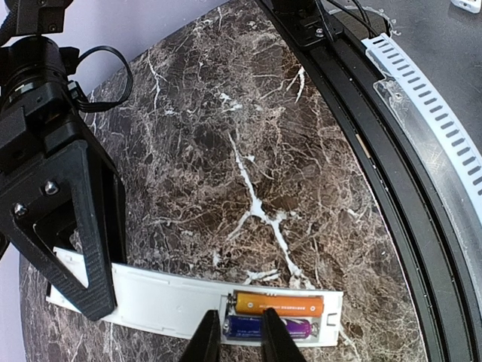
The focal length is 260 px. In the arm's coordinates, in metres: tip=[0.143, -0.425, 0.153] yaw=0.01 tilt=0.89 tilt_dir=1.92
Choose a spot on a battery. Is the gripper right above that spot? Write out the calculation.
Battery: at (248, 303)
Where the gripper would land: (301, 297)
Gap right in the picture ≈ -0.002 m
Gap up in the picture ≈ 0.005 m (measured parallel to the ground, though from here the point appears below the landing spot)
Picture right, in the arm's axes = (cos(yaw), sin(yaw)) = (cos(0.01), sin(0.01)) = (1.000, 0.010)
Picture up, in the arm's axes = (-sin(yaw), cos(yaw)) = (-0.010, 1.000)
Move = gap right * picture right + gap up * picture up = -0.002 * (1.000, 0.010) + 0.005 * (-0.010, 1.000) = (-0.002, 0.005) m
New position = tip + move = (0.143, -0.425) + (-0.002, 0.005) = (0.141, -0.420) m
Length of the move = sqrt((-0.002)^2 + 0.005^2) = 0.005 m
Lined up (within 0.02 m)? 0.005 < 0.02, so yes
